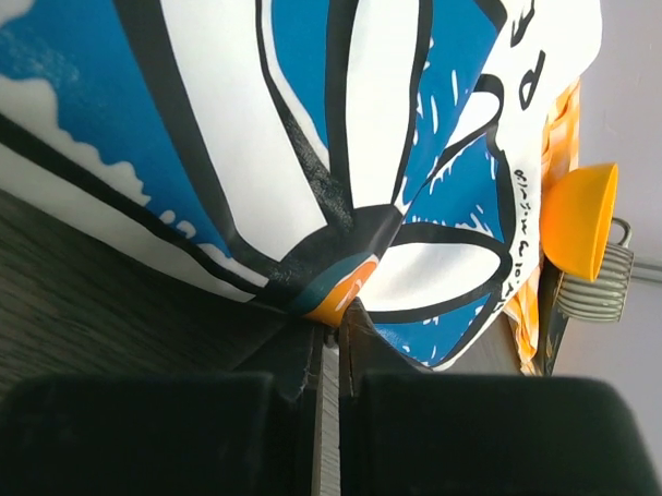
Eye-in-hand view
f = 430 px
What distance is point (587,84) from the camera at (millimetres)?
486
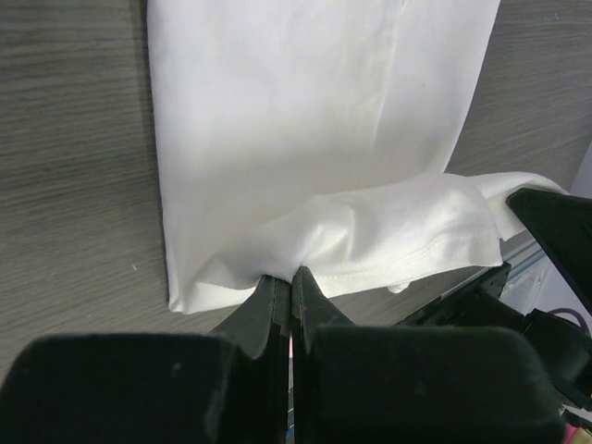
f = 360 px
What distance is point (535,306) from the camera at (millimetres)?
719
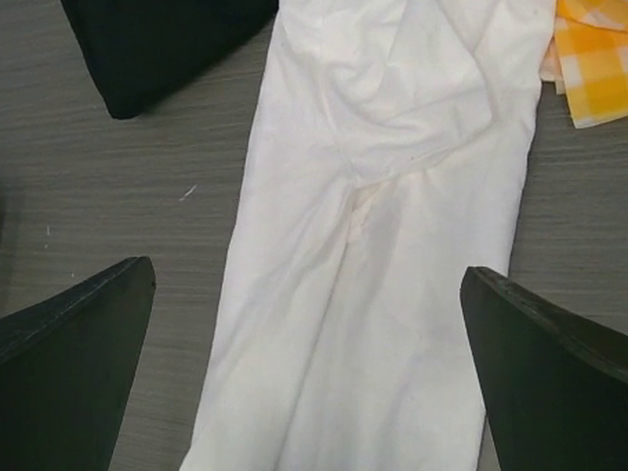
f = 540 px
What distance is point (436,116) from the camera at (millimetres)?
421
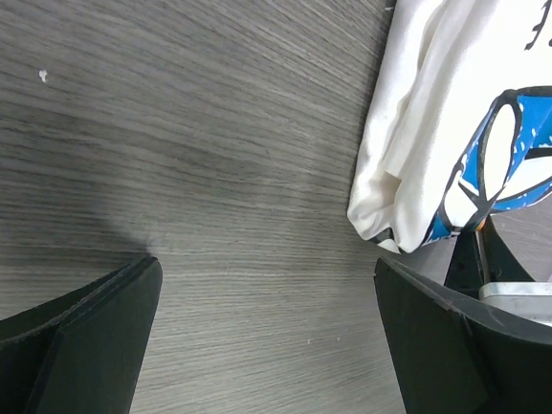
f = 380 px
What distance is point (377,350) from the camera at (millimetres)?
322
